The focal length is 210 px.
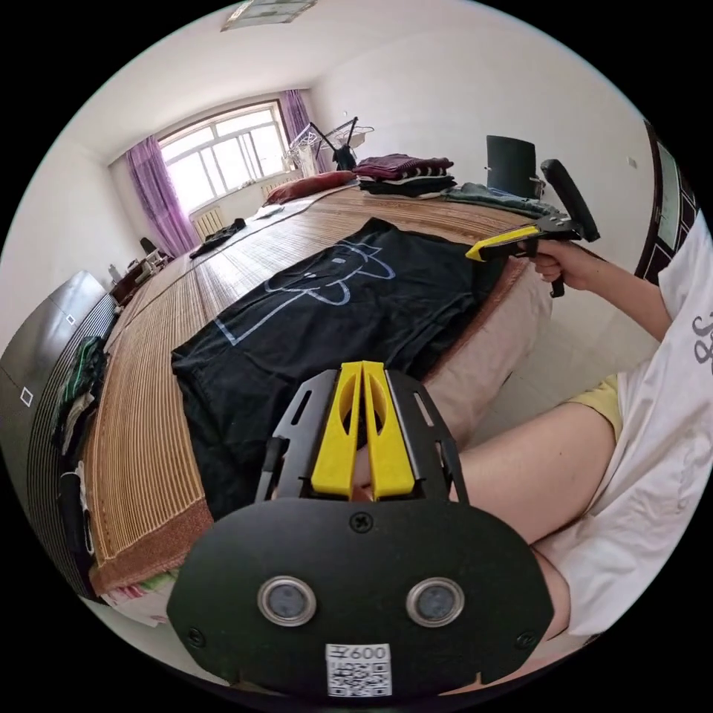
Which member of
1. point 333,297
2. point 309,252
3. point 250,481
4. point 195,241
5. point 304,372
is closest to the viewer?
point 250,481

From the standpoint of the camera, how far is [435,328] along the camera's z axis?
1.170 feet

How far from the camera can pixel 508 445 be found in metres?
0.247

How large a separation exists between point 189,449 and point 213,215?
17.610ft

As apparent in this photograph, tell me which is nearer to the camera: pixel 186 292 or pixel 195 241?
pixel 186 292

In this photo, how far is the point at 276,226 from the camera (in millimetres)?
1095

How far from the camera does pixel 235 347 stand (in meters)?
0.428

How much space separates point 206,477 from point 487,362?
0.534 m

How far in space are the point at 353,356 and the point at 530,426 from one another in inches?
12.95

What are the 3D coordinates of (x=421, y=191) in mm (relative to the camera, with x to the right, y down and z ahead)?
(323, -915, 885)

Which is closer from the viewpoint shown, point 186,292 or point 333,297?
point 333,297

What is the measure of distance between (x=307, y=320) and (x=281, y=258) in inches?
18.06

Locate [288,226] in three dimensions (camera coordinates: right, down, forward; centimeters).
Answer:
(-41.3, -77.0, 101.3)

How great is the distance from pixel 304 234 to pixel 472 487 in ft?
3.496

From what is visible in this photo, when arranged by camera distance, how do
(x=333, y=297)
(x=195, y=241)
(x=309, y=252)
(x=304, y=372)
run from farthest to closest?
(x=195, y=241) → (x=309, y=252) → (x=333, y=297) → (x=304, y=372)

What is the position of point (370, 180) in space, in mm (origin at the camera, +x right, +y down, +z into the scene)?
(56, -1052, 947)

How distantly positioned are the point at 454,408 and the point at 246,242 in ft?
4.361

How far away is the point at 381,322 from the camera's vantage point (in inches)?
15.21

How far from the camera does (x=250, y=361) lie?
1.270ft

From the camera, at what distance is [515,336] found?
404mm

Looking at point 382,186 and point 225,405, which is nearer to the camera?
point 225,405

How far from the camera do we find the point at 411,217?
734mm

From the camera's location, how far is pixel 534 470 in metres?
0.198
